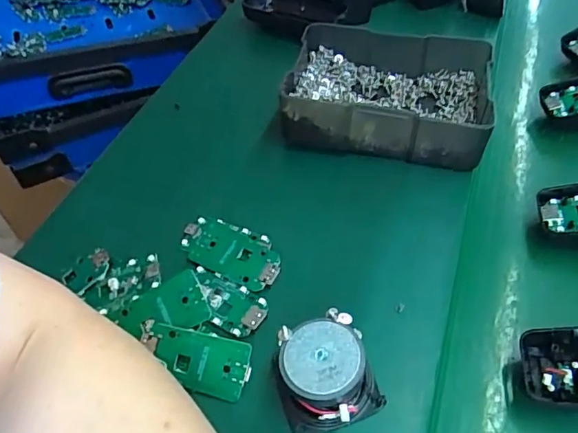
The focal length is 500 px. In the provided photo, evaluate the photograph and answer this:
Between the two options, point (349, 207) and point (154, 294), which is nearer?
point (154, 294)

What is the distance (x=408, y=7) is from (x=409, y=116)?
260 mm

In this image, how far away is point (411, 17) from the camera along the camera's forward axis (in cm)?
54.8

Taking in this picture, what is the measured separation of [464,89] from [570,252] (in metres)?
0.16

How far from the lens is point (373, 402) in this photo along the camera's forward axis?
0.874ft

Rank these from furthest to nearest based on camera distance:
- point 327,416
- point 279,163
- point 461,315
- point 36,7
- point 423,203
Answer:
point 36,7, point 279,163, point 423,203, point 461,315, point 327,416

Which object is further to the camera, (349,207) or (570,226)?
(349,207)

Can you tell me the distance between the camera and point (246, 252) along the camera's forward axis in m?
0.34

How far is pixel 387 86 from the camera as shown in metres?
0.44

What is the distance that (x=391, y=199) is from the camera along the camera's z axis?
0.38 meters

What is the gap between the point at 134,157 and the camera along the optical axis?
1.476 ft

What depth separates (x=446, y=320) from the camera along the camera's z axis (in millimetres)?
309

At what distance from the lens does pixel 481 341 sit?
0.30 metres

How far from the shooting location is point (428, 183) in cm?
37.5

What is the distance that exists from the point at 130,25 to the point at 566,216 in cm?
81.2

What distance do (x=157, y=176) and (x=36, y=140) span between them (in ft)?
1.08

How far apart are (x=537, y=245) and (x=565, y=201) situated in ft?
0.12

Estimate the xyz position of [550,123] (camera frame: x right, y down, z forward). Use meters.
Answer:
(0.225, -0.080, 0.411)

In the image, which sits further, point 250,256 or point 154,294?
point 250,256

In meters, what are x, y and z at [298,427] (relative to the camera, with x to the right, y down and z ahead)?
(0.005, 0.112, 0.263)

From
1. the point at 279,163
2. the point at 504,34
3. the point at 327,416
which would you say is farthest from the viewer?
the point at 504,34

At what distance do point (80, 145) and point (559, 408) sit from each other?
672mm

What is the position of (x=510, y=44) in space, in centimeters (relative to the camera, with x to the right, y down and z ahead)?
(22.9, -17.9, 49.8)
